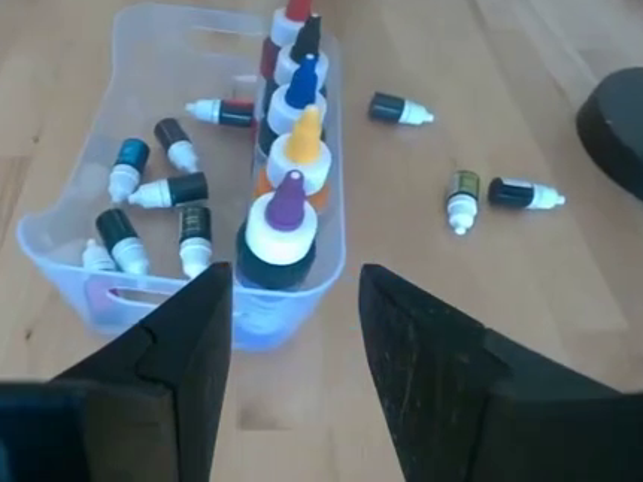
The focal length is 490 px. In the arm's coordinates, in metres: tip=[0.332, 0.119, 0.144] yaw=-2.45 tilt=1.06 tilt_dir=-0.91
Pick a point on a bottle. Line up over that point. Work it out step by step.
Bottle: pixel (464, 188)
Where the gripper would land: (256, 464)
Offset right in the picture ≈ 0.139 m
Offset up in the picture ≈ 0.164 m
Picture right, in the arm's axes = (cos(yaw), sin(yaw)) = (cos(-2.45), sin(-2.45)) = (-0.770, -0.638)
Picture up, in the arm's axes = (-sin(yaw), cos(yaw)) = (0.638, -0.770)
Move = offset right × picture right + offset up × picture up = 0.139 × (-0.770, -0.638) + 0.164 × (0.638, -0.770) = (-0.002, -0.215) m
New position = tip + move = (0.332, 0.119) + (-0.002, -0.215) = (0.330, -0.096) m
Length of the move = √((-0.002)² + (-0.215)²) = 0.215 m
Already lined up (within 0.02 m)? 0.215 ≥ 0.02, so no
